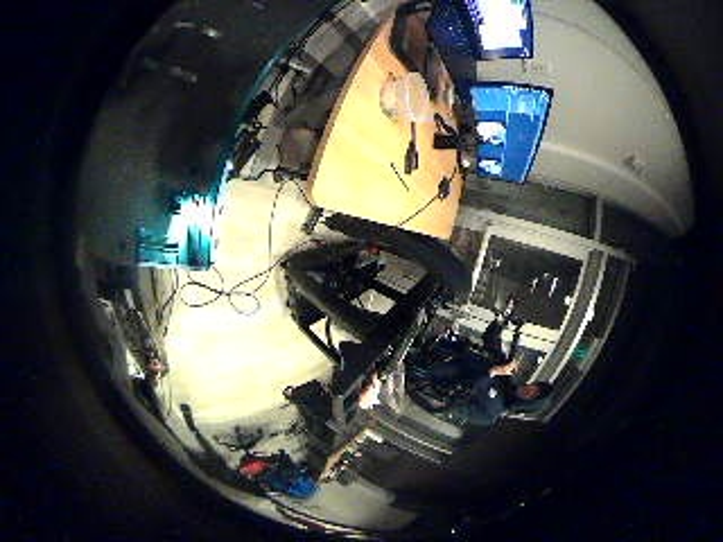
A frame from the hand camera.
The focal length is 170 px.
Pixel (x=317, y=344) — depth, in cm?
~78.4 cm
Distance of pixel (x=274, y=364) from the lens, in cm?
~94.1 cm
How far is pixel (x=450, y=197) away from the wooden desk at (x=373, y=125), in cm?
~83.3 cm
